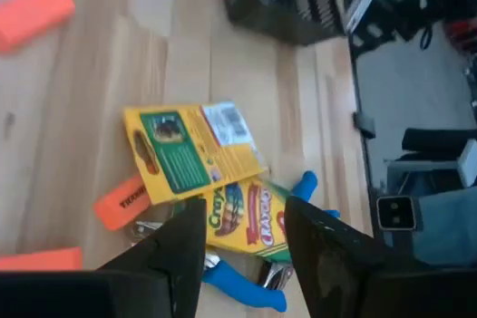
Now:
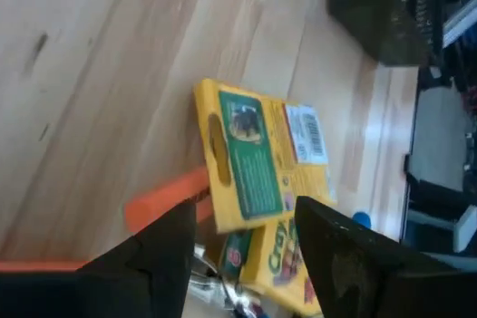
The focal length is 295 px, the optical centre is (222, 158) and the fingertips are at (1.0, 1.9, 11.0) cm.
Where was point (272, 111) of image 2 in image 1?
[190, 115]
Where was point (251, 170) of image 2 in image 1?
[177, 160]
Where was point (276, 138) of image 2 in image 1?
[196, 133]
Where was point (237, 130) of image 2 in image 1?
[160, 136]
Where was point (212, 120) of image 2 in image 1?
[136, 135]
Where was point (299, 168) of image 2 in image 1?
[223, 149]
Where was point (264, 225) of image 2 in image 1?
[196, 195]
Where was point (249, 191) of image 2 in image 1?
[177, 174]
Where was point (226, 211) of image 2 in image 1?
[157, 191]
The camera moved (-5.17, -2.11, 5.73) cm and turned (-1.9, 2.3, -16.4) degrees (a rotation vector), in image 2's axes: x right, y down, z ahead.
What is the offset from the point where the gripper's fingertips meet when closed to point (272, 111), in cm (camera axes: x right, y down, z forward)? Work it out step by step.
Same point in image 1: (190, 115)
Lens distortion: small
Corrected for the turn = (190, 115) rotated by (1.9, -2.3, 16.4) degrees = (193, 96)
Parallax in x = 193 − 272 = -79 px
Pixels from centre = 193 − 222 = -29 px
Depth = (focal length × move right − pixels from centre × move ahead) ÷ parallax = (295 × (-5.17) − (-29) × 5.73) ÷ (-79) = (-1525.15 − (-166.17)) ÷ (-79) = -1358.98 ÷ (-79) = 17.2 cm
Right of the camera = (x − centre x) × depth ÷ focal length = (272 − 222) × 17.2 ÷ 295 = 2.9 cm
Down from the camera = (y − centre y) × depth ÷ focal length = (111 − 158) × 17.2 ÷ 295 = -2.7 cm
Offset = (right, down, depth) − fingertips = (2.9, -2.7, 17.2) − (1.0, 1.9, 11.0) = (1.9, -4.6, 6.2) cm
Between the fingers? no
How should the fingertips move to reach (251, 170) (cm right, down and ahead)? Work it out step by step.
Same point in image 1: (177, 160)
Lens distortion: small
Corrected for the turn = (177, 160) rotated by (1.9, -2.3, 16.4) degrees = (168, 136)
Parallax in x = 168 − 251 = -83 px
Pixels from centre = 168 − 222 = -54 px
Depth = (focal length × move right − pixels from centre × move ahead) ÷ parallax = (295 × (-5.17) − (-54) × 5.73) ÷ (-83) = (-1525.15 − (-309.42)) ÷ (-83) = -1215.73 ÷ (-83) = 14.6 cm
Right of the camera = (x − centre x) × depth ÷ focal length = (251 − 222) × 14.6 ÷ 295 = 1.4 cm
Down from the camera = (y − centre y) × depth ÷ focal length = (170 − 158) × 14.6 ÷ 295 = 0.6 cm
Offset = (right, down, depth) − fingertips = (1.4, 0.6, 14.6) − (1.0, 1.9, 11.0) = (0.4, -1.3, 3.6) cm
Between the fingers? no
